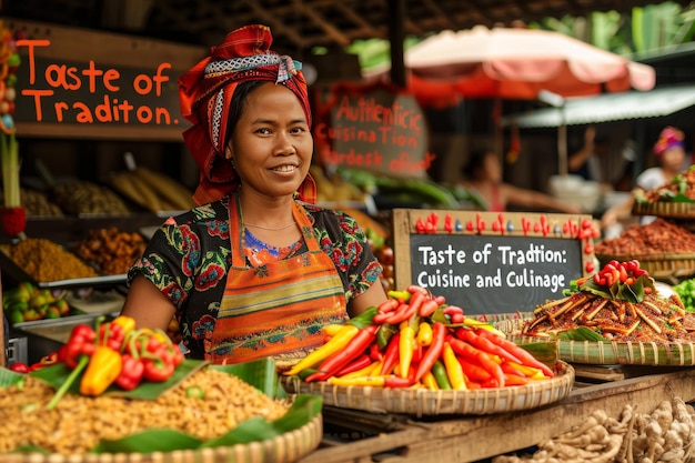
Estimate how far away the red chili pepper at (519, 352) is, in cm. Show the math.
Opposite edges: (479, 328), (553, 375)
True span ≈ 24.6 cm
Apparent span = √((553 - 479)² + (375 - 328)²) = 88 px
Focal length ≈ 860 px
Depth = focal length · true span / apparent span = 860 · 24.6 / 88 = 240.4 cm
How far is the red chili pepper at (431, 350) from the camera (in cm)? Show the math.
Opposite edges: (440, 322), (417, 382)
True span ≈ 16.7 cm
Apparent span = √((440 - 417)² + (382 - 322)²) = 64 px
Depth = focal length · true span / apparent span = 860 · 16.7 / 64 = 224.4 cm
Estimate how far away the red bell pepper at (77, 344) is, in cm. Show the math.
Opposite edges: (92, 328), (66, 365)
True span ≈ 9.6 cm
Apparent span = √((92 - 66)² + (365 - 328)²) = 45 px
Depth = focal length · true span / apparent span = 860 · 9.6 / 45 = 183.5 cm
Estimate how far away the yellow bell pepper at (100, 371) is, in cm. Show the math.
Opposite edges: (111, 347), (89, 395)
True span ≈ 10.9 cm
Apparent span = √((111 - 89)² + (395 - 347)²) = 53 px
Depth = focal length · true span / apparent span = 860 · 10.9 / 53 = 176.9 cm
